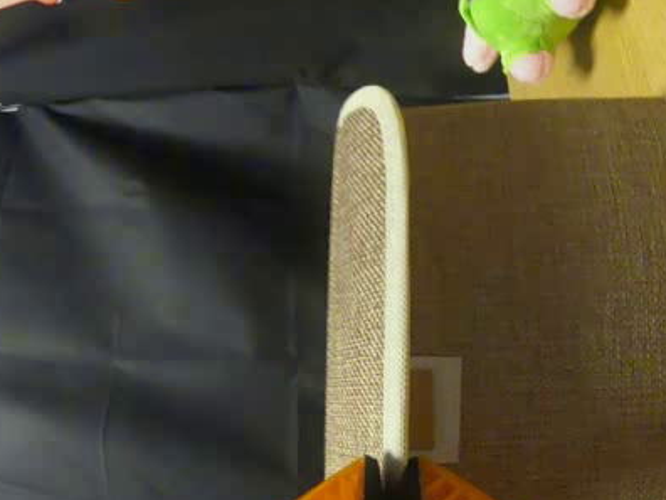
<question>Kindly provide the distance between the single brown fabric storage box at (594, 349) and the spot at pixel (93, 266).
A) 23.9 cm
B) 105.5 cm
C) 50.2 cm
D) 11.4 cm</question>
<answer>B</answer>
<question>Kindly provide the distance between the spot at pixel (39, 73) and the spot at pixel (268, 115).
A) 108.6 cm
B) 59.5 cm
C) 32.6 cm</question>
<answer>B</answer>
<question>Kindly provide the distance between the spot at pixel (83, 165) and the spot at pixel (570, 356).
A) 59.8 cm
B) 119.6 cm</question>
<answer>B</answer>
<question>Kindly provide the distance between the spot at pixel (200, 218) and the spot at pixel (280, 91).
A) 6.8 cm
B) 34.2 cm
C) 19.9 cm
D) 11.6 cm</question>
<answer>B</answer>
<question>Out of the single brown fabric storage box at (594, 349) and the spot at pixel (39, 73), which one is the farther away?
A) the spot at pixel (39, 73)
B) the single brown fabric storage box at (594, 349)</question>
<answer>A</answer>
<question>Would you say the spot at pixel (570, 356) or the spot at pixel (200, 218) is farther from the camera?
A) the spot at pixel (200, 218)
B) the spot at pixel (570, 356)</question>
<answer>A</answer>
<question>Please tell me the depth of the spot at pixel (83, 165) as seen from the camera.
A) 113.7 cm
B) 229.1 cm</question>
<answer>A</answer>
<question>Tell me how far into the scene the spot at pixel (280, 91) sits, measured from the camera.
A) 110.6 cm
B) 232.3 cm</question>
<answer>A</answer>
